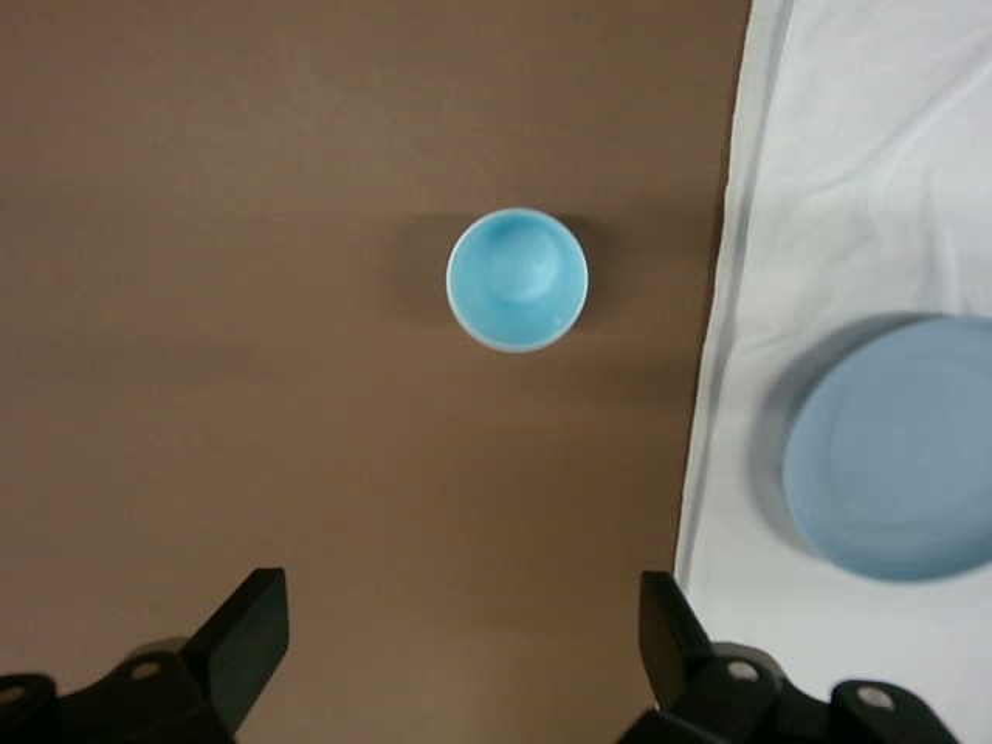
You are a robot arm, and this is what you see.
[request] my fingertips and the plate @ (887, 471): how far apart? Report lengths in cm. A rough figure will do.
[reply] 39 cm.
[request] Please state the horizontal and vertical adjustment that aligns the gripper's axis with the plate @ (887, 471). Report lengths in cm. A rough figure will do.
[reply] Right: 29 cm, down: 3 cm.
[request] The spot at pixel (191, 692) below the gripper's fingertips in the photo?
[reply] Yes.
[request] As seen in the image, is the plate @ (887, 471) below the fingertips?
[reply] No.
